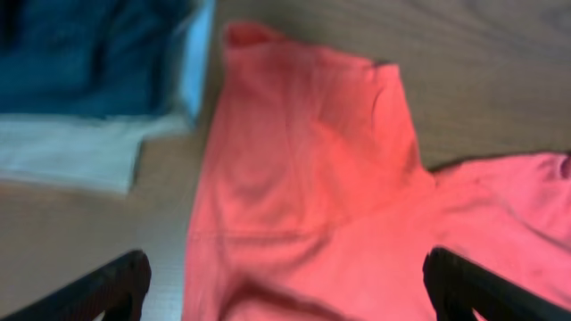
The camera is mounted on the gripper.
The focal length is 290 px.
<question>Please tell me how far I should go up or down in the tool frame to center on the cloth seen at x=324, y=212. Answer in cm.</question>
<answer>8.4 down</answer>
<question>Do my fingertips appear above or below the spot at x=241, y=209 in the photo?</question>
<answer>below</answer>
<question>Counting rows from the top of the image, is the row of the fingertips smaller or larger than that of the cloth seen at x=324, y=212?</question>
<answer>larger</answer>
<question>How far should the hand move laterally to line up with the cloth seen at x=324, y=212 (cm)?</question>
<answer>3.3 right</answer>
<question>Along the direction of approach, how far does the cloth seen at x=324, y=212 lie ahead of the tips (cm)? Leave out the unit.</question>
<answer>14.3</answer>
